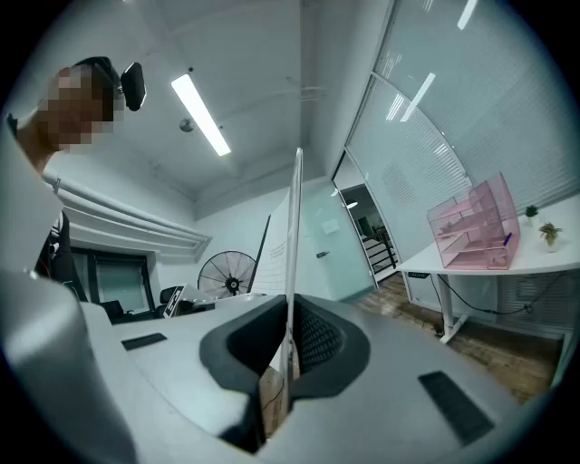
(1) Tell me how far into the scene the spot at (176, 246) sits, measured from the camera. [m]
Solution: roughly 2.034 m
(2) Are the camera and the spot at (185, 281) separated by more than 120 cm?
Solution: yes
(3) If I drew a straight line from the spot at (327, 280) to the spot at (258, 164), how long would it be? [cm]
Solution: roughly 282.7 cm
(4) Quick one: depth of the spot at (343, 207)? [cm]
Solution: roughly 252.2 cm
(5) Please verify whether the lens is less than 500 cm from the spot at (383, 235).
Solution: yes
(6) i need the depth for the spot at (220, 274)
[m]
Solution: roughly 1.380 m
